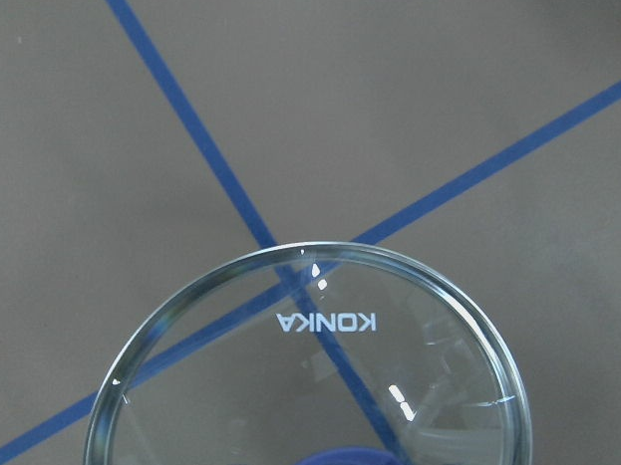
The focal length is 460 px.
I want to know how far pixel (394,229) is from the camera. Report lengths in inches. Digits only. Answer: 11.4
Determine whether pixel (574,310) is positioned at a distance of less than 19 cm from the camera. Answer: Nope.
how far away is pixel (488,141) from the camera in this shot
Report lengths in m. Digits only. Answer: 0.288
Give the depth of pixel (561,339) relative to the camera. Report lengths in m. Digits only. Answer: 0.301
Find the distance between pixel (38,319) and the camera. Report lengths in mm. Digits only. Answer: 282
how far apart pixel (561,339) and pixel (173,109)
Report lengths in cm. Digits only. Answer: 28.5
